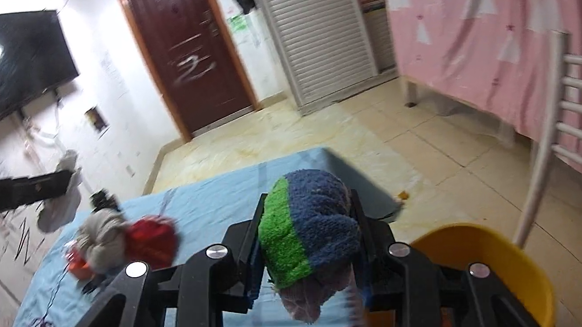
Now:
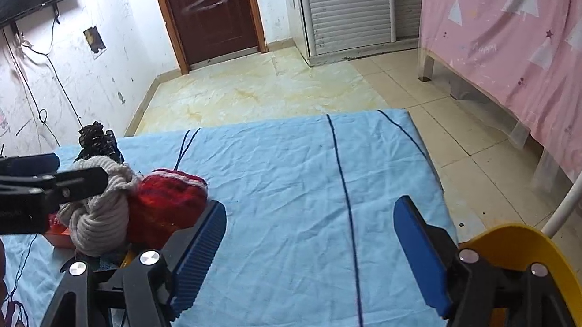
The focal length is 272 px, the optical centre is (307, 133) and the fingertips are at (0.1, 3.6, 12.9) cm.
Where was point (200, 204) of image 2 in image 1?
[171, 235]
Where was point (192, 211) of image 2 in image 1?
[166, 240]
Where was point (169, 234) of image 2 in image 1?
[150, 254]
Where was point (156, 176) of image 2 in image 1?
[142, 220]
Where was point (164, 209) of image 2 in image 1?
[147, 239]
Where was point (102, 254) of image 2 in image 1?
[107, 270]
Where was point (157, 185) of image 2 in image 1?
[141, 226]
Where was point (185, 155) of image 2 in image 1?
[167, 207]
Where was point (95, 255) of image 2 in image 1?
[103, 272]
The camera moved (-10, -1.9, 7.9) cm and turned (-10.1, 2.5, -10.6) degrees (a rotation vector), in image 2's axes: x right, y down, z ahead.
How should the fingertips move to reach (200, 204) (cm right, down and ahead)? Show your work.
Same point in image 1: (171, 235)
Lens distortion: too large to triangulate
Estimated depth ≈ 20.0 cm
Right of the camera ≈ -8.5 cm
Down from the camera ≈ 5.7 cm
Offset = (right, down, depth) − fingertips = (-8.5, 5.7, 20.0) − (0.1, 3.6, 12.9) = (-8.6, 2.1, 7.1) cm
Between the fingers? no
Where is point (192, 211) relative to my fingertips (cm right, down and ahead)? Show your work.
Same point in image 1: (166, 240)
Lens distortion: too large to triangulate
Estimated depth ≈ 19.2 cm
Right of the camera ≈ -8.9 cm
Down from the camera ≈ 6.0 cm
Offset = (right, down, depth) − fingertips = (-8.9, 6.0, 19.2) − (0.1, 3.6, 12.9) = (-9.0, 2.4, 6.3) cm
Between the fingers? no
